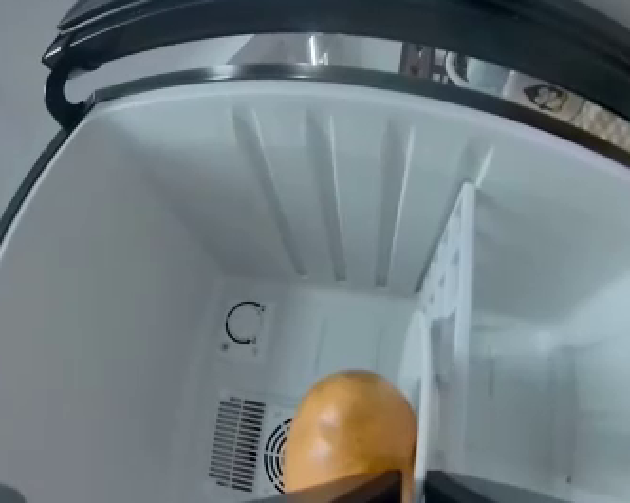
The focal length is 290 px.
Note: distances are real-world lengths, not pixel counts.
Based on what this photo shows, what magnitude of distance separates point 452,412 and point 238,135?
186mm

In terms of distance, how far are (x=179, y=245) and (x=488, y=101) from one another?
0.829ft

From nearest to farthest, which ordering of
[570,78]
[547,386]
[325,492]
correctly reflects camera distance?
1. [325,492]
2. [570,78]
3. [547,386]

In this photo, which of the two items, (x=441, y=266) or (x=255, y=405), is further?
(x=255, y=405)

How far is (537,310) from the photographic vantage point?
9.05 inches

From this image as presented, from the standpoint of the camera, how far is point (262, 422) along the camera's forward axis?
25.2cm

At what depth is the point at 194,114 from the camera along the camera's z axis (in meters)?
0.168

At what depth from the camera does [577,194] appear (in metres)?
0.123

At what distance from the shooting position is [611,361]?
5.66 inches

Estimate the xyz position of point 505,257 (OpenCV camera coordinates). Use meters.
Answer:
(0.142, -0.002, 0.187)

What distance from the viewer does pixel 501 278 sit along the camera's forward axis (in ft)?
0.686

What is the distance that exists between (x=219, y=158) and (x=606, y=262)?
0.285 m

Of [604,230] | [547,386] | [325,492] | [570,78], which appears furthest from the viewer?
[547,386]

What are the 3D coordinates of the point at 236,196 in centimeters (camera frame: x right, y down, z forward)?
(-5.7, -4.0, 22.0)

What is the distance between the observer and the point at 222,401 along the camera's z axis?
10.64 inches

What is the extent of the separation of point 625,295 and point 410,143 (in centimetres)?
21.5

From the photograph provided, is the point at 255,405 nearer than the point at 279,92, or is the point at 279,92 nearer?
the point at 279,92

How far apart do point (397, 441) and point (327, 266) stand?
18.8cm

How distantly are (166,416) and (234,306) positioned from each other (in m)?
0.129

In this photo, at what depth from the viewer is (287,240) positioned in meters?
0.255

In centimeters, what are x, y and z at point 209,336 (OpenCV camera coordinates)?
(-11.3, 8.4, 29.9)

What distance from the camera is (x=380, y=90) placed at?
13.7cm

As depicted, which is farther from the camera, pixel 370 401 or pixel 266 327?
pixel 266 327
